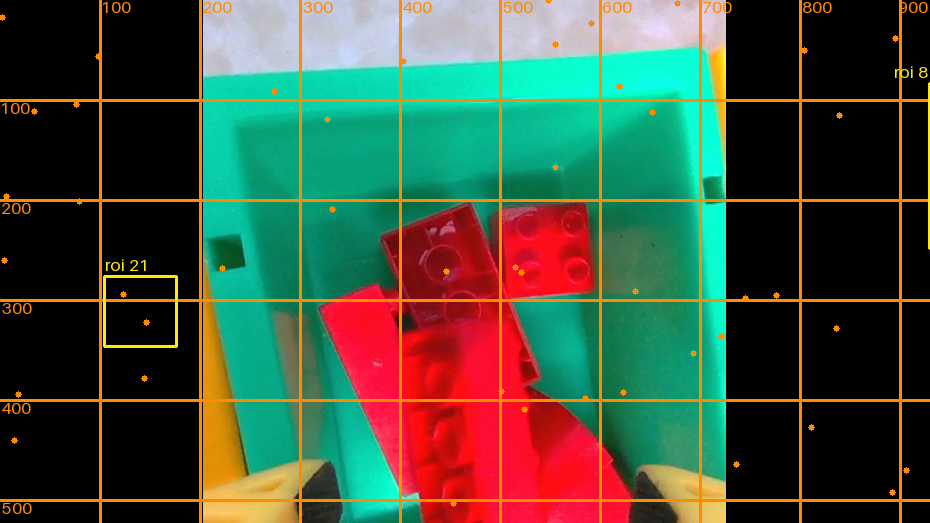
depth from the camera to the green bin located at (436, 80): 4.2 inches
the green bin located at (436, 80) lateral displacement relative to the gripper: 0.4 inches left
